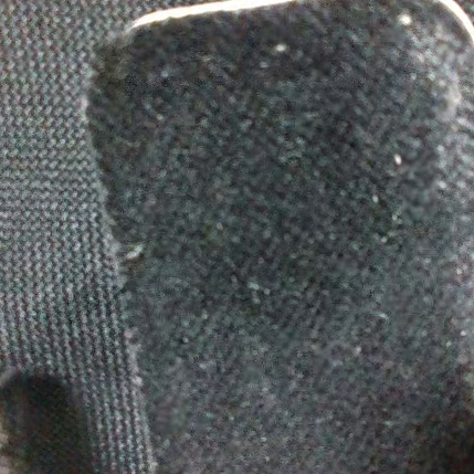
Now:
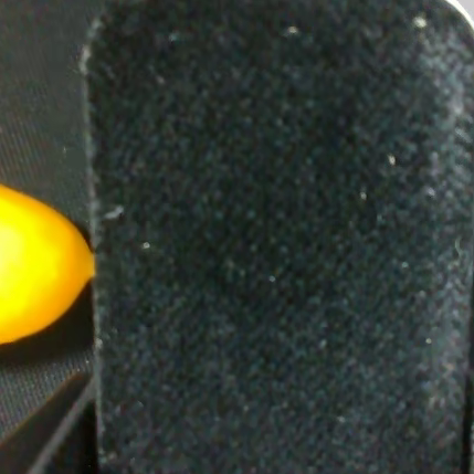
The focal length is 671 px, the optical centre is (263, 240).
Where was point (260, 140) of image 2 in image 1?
moved
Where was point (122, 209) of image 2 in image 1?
moved
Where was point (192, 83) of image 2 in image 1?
moved
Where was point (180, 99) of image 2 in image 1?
moved
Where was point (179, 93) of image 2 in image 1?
moved
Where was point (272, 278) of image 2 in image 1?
moved
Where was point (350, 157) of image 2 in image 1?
moved
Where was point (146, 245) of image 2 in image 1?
moved
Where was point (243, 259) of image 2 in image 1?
moved
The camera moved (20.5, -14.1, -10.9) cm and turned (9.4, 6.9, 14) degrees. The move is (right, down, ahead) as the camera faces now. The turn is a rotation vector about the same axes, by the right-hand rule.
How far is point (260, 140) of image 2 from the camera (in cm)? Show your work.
In image 1: it moved, so can't triangulate
Estimated depth: about 8.3 cm
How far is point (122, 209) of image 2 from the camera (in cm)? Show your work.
In image 1: it moved, so can't triangulate
Estimated depth: about 8.4 cm
